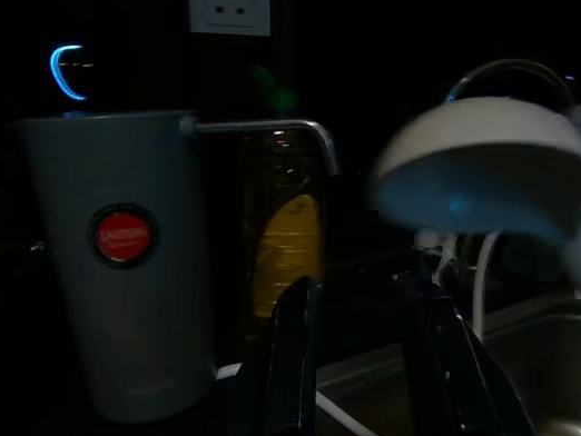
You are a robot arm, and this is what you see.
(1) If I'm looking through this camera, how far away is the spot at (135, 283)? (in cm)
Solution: Roughly 33.0 centimetres from the viewpoint.
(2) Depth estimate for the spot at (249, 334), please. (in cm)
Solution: I'd say 47.5 centimetres.
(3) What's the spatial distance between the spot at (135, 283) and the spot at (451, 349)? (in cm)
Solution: Close to 29.1 centimetres.
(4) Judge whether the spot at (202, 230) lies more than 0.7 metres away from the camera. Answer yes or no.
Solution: no
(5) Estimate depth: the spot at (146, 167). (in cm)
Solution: 31.8 centimetres.
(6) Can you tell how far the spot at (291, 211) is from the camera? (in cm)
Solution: I'd say 46.2 centimetres.
